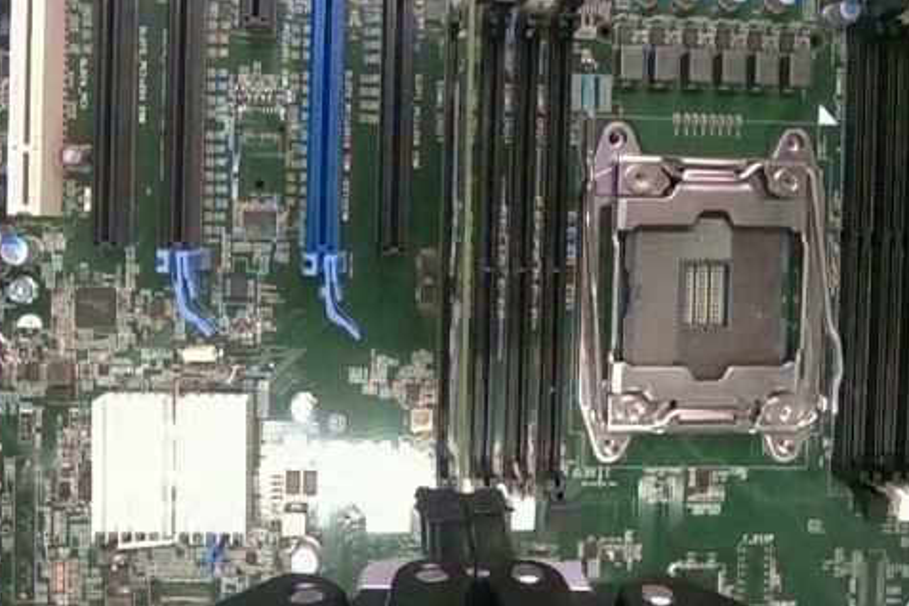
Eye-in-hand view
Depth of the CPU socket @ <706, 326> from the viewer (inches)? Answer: Roughly 9.0 inches
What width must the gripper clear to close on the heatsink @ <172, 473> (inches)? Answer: Roughly 1.7 inches
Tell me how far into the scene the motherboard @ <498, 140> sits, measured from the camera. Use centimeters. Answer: Roughly 22.5 centimeters
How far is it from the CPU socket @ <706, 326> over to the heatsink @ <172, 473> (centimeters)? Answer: Roughly 16.4 centimeters
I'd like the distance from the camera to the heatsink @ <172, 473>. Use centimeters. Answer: Roughly 21.5 centimeters
